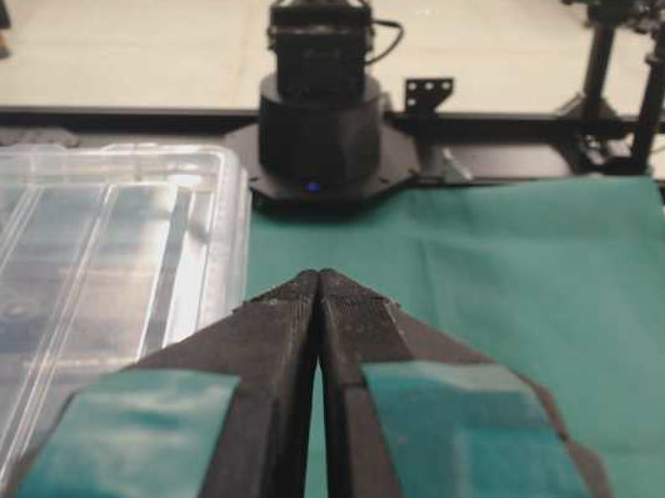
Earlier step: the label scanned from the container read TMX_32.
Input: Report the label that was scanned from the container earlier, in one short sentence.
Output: The label scanned from the container was TMX_32.
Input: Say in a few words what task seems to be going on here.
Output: Robot tabletop manipulation, gripper closed
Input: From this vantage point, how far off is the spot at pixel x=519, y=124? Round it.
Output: Close to 72 centimetres.
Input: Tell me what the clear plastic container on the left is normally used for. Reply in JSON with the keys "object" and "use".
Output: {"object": "clear plastic container", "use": "storing and organizing small items"}
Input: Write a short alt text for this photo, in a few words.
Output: Closed robot gripper above a green cloth
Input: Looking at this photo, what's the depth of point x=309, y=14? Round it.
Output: About 55 centimetres from the camera.
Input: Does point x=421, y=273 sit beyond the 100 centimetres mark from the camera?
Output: No
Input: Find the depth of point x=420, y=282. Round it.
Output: The depth is 54 centimetres.
